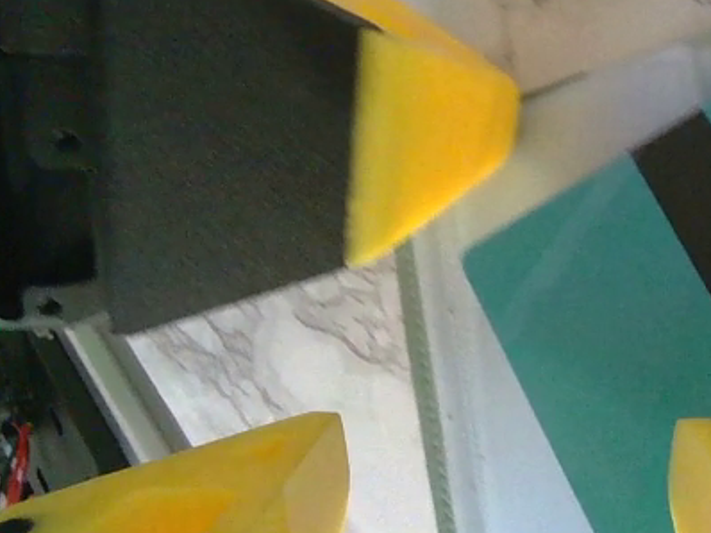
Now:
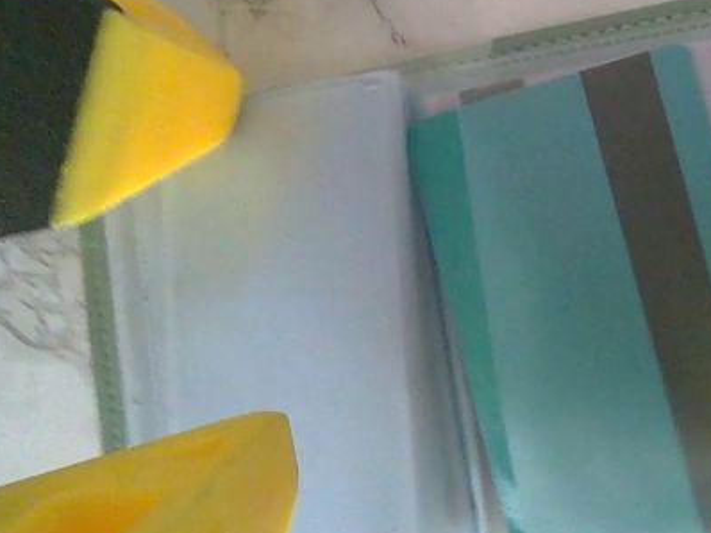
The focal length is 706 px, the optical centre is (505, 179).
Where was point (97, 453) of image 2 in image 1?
[428, 466]
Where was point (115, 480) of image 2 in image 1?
on the gripper
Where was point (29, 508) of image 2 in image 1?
on the gripper
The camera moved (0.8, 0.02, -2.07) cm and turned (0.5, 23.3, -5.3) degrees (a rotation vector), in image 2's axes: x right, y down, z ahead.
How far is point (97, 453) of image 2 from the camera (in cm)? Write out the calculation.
In image 1: (428, 466)
Lens distortion: small
With the camera's turn undone = (428, 466) rotated by (-0.5, -23.3, 5.3) degrees = (71, 493)
Shift in y = 493 − 453 = 40 px
Pixels from centre = 493 − 179 = 314 px
Depth = (focal length × move down − pixels from centre × move ahead) ÷ shift = (706 × 0.02 − 314 × (-2.07)) ÷ 40 = (14.12 − (-649.98)) ÷ 40 = 664.1 ÷ 40 = 16.6 cm
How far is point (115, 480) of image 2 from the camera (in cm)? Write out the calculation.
In image 1: it moves with the camera, so can't triangulate
Depth ≈ 7.1 cm
